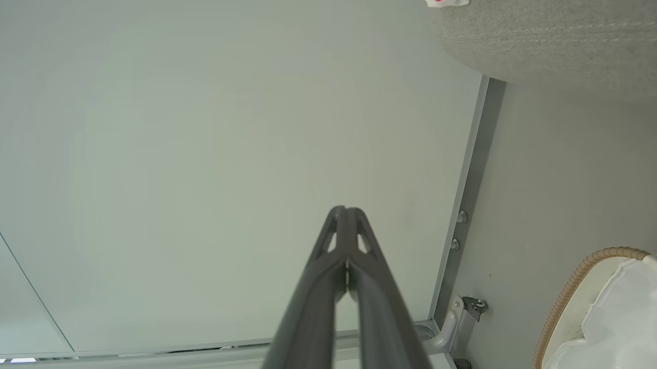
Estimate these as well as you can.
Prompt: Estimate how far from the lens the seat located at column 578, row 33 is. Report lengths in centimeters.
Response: I'd estimate 16.3 centimeters.

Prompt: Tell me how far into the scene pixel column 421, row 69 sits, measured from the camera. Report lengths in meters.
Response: Depth: 0.621 meters.

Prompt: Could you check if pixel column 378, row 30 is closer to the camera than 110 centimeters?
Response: yes

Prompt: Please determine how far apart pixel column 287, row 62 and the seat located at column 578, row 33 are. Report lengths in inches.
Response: 20.2 inches

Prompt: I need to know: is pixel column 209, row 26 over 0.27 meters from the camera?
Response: yes

